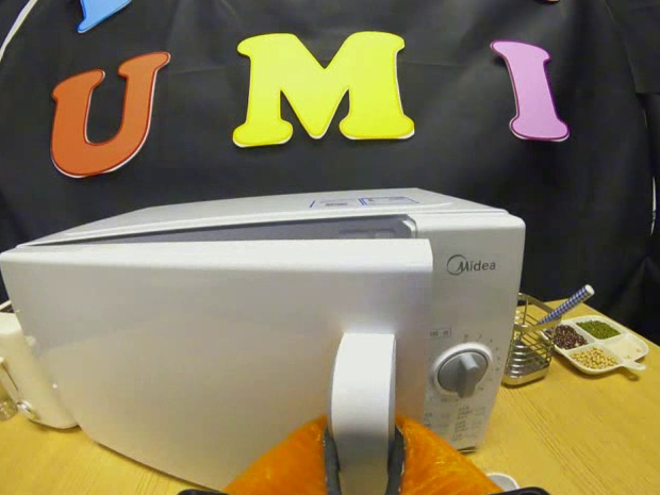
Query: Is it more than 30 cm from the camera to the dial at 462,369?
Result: No
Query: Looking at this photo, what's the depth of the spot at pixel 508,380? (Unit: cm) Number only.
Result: 31.3
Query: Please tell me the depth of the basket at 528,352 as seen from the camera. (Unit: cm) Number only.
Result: 32.6
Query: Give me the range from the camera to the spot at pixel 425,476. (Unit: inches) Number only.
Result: 3.1
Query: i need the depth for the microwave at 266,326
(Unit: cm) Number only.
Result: 13.5
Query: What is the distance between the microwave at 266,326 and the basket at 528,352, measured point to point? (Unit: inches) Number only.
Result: 13.1
